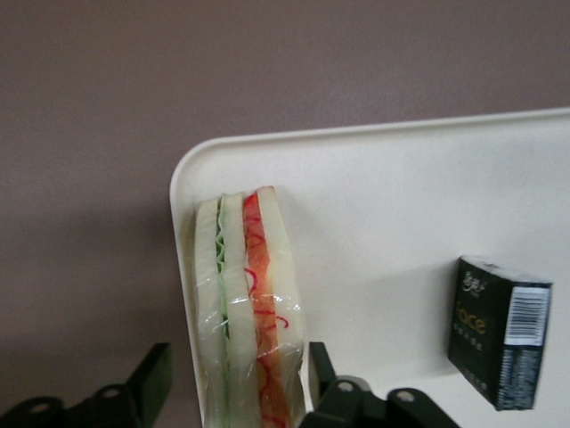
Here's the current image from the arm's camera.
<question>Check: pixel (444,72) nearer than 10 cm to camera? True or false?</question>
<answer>false</answer>
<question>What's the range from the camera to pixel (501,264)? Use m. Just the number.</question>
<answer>0.221</answer>
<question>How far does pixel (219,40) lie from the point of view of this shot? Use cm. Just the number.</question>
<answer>20.9</answer>
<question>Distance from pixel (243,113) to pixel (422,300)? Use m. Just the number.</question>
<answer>0.171</answer>
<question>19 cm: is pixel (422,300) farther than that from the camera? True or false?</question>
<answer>true</answer>
